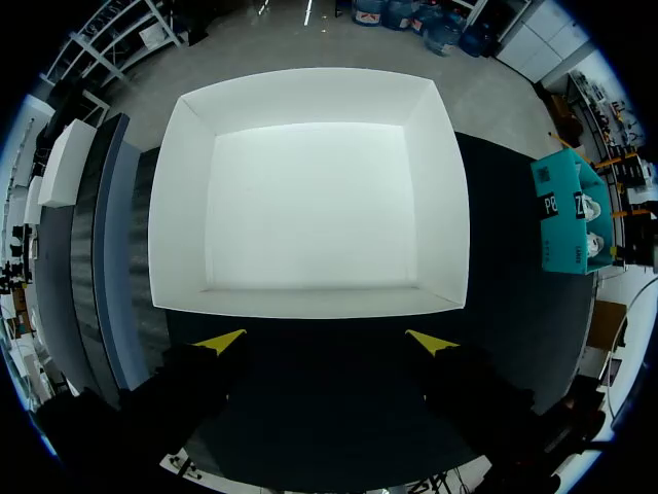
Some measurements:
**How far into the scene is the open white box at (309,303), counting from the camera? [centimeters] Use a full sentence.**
The depth of the open white box at (309,303) is 26.1 centimeters.

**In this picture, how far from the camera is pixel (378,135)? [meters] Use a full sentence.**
The distance from the camera to pixel (378,135) is 0.346 meters.

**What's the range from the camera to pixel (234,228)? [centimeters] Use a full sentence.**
The range from the camera to pixel (234,228) is 34.6 centimeters.

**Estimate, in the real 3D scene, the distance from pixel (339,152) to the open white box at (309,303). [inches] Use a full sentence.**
The distance separating pixel (339,152) and the open white box at (309,303) is roughly 9.9 inches.

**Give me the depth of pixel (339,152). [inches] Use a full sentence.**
The camera is separated from pixel (339,152) by 13.6 inches.

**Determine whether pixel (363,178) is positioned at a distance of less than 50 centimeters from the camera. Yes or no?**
yes

